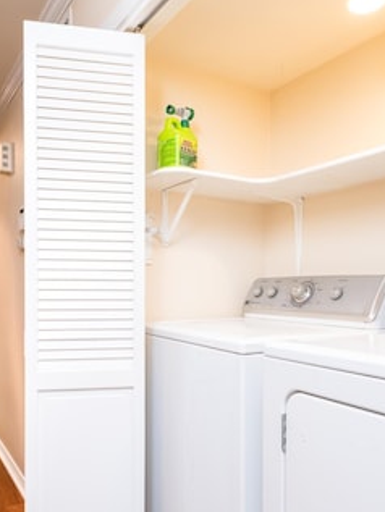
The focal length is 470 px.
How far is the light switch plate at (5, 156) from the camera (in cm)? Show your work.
Edge pixels: (5, 142), (5, 173)
Physical size ≈ 19.0 cm
Size in pixels = 173 − 142 = 31 px
Depth = focal length × physical size ÷ size in pixels = 470 × 19.0 ÷ 31 = 288.1 cm
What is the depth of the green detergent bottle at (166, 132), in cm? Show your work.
Edge pixels: (169, 104), (166, 167)
Physical size ≈ 22.8 cm
Size in pixels = √((169 − 166)² + (167 − 104)²) = 63 px
Depth = focal length × physical size ÷ size in pixels = 470 × 22.8 ÷ 63 = 170.1 cm
